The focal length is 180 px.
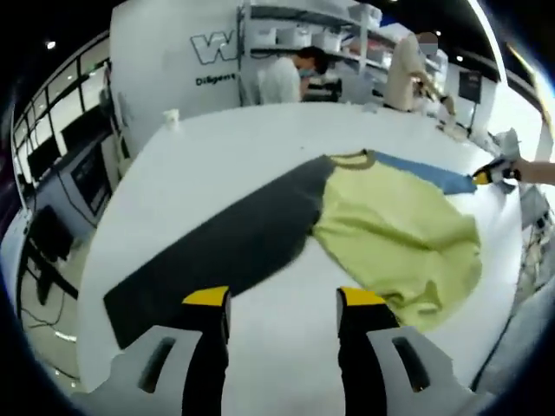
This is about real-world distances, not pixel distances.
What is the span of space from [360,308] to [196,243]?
176 millimetres

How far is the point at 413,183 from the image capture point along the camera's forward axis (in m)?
0.25

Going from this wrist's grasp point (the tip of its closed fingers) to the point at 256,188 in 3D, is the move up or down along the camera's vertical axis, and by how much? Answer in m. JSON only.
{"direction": "up", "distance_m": 0.078}

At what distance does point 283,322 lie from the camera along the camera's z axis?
0.457ft

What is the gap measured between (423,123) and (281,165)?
2.106 feet

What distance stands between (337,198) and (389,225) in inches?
3.03

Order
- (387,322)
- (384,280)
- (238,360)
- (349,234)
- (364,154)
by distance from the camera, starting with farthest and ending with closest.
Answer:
(364,154) > (349,234) > (384,280) > (238,360) > (387,322)

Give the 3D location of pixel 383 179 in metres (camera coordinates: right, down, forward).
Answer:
(0.161, -0.047, 0.258)

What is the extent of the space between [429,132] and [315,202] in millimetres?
575

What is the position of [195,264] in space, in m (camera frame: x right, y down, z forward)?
(-0.091, 0.058, 0.172)

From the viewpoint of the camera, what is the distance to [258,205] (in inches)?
8.80

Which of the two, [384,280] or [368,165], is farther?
[368,165]

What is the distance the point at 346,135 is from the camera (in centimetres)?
34.7

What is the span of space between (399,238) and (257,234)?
0.17 m

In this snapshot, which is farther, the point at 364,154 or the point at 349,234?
the point at 364,154

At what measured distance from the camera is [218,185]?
9.78 inches

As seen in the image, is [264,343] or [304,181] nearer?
[264,343]

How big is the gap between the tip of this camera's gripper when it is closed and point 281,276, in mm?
46

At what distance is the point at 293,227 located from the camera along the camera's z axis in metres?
0.20

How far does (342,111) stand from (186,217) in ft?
1.55

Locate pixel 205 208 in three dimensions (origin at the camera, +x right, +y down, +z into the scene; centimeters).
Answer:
(-9.7, -0.1, 22.1)

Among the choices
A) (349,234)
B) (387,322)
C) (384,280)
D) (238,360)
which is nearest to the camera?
(387,322)

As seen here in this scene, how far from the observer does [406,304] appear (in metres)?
0.14

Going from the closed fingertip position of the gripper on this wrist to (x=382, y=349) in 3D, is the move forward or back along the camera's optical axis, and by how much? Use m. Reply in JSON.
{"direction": "back", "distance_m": 0.080}

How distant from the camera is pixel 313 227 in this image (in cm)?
20.4

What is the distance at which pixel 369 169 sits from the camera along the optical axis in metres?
0.27

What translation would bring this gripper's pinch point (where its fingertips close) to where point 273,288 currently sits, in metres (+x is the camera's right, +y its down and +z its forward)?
(-0.005, 0.023, 0.036)
